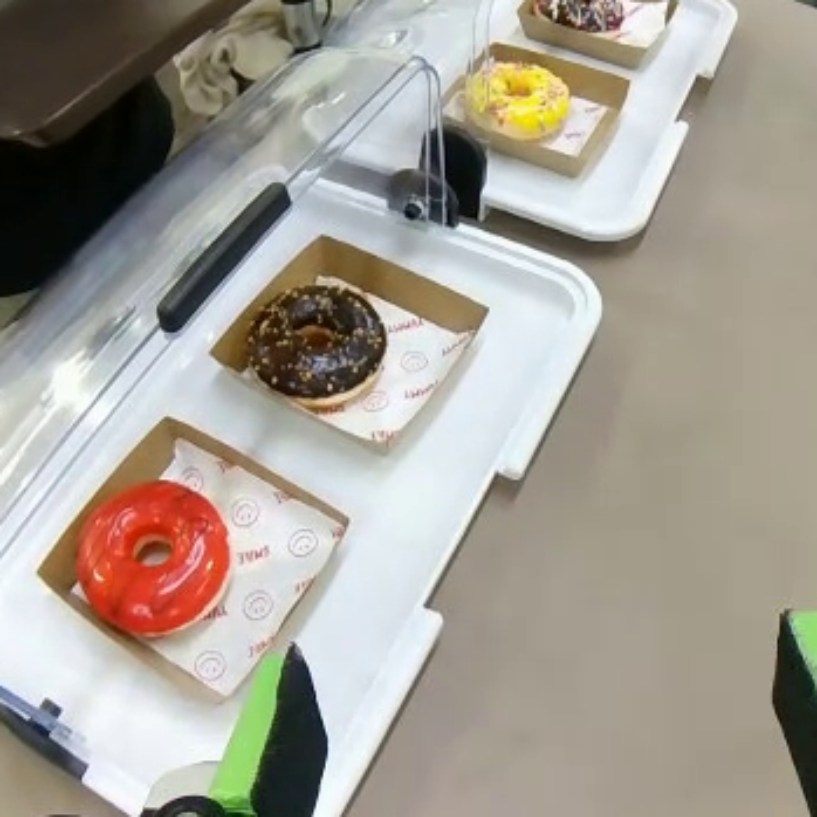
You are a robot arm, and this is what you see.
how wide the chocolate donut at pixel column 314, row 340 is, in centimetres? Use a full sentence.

The span of the chocolate donut at pixel column 314, row 340 from edge to edge is 9 centimetres.

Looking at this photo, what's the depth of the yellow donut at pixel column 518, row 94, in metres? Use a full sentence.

The depth of the yellow donut at pixel column 518, row 94 is 0.80 metres.

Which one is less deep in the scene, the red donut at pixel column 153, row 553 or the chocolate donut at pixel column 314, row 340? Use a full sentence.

In this photo, of the red donut at pixel column 153, row 553 and the chocolate donut at pixel column 314, row 340, the one closer to the camera is the red donut.

